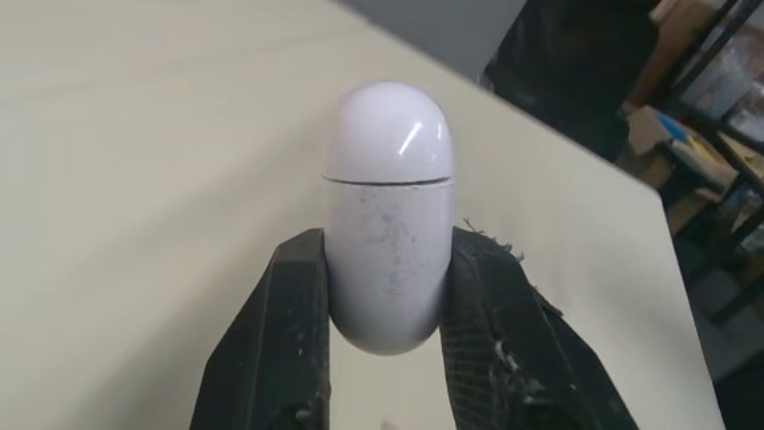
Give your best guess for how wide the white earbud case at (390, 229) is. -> 0.019 m.
